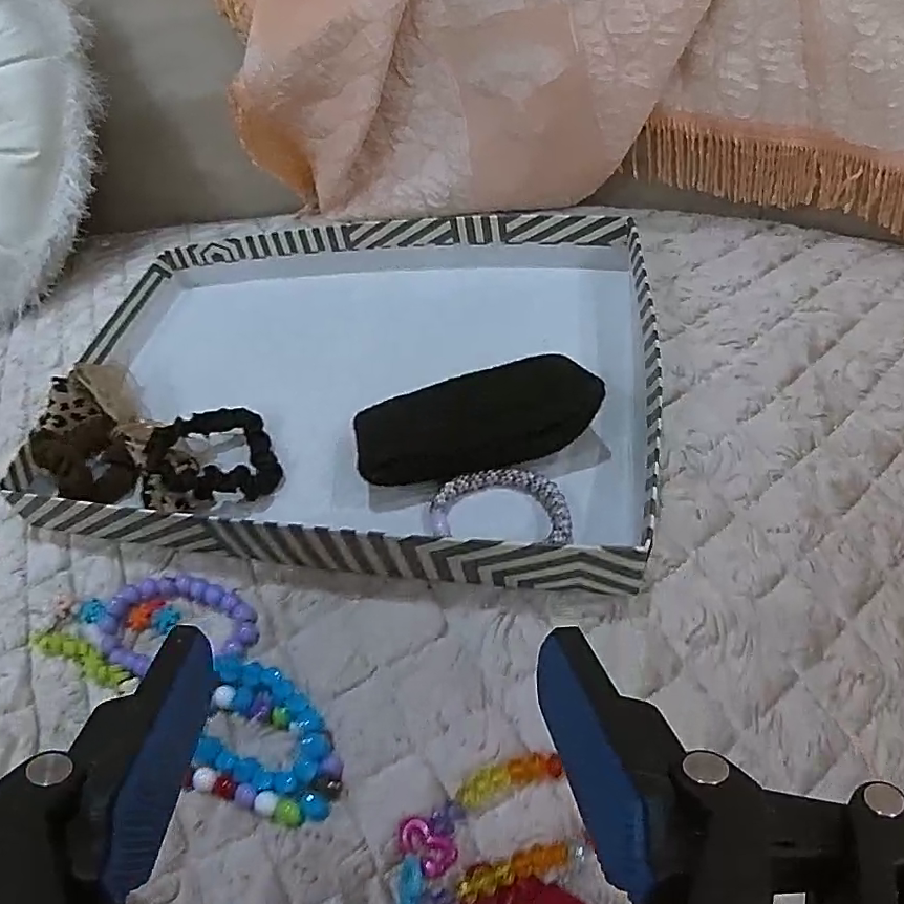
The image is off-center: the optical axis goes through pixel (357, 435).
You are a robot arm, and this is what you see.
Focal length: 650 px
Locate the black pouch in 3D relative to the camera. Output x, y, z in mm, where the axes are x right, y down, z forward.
(65, -27, 266)
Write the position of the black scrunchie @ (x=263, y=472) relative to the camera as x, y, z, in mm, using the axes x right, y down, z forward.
(-48, -2, 310)
